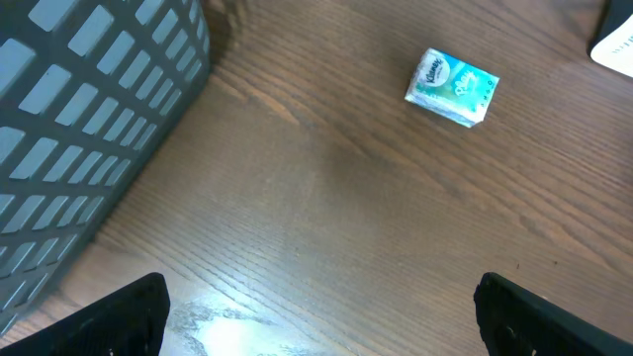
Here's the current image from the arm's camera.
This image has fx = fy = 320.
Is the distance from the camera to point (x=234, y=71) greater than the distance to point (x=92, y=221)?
Yes.
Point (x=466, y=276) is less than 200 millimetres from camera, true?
No.
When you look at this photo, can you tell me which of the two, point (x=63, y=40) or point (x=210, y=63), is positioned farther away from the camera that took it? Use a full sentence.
Between point (x=210, y=63) and point (x=63, y=40), the one that lies farther from the camera is point (x=210, y=63).
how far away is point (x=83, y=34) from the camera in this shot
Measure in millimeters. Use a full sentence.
Judging by eye, point (x=83, y=34) is 156 millimetres from the camera.
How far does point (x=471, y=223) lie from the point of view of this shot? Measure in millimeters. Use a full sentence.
Point (x=471, y=223) has a depth from the camera of 319 millimetres.
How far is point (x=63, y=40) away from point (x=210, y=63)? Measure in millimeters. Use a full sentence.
The actual distance between point (x=63, y=40) and point (x=210, y=63) is close to 196 millimetres.
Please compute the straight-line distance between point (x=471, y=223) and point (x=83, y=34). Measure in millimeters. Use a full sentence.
From point (x=471, y=223) to point (x=83, y=34) it is 334 millimetres.
